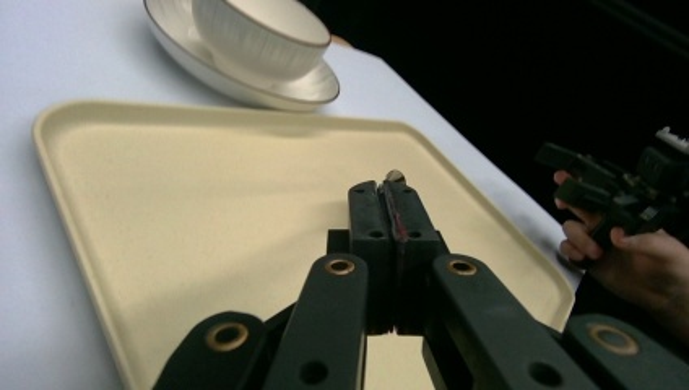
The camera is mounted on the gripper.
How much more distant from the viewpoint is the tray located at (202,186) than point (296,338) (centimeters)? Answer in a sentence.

Depth-wise, the tray located at (202,186) exceeds point (296,338) by 15.6 centimetres.

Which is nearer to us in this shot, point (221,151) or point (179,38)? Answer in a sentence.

Of point (221,151) and point (179,38), the camera is closer to point (221,151).

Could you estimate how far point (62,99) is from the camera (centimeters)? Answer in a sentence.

Point (62,99) sits 20.1 centimetres from the camera.

